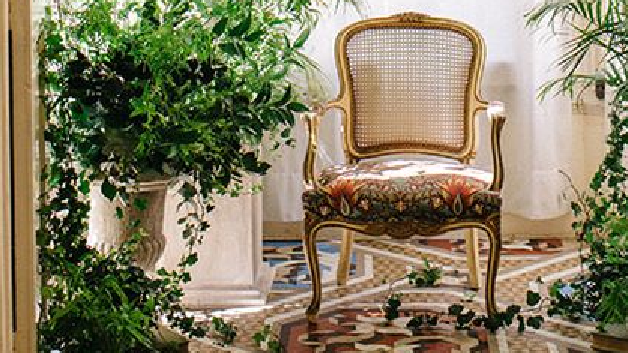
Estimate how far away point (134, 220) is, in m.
4.586
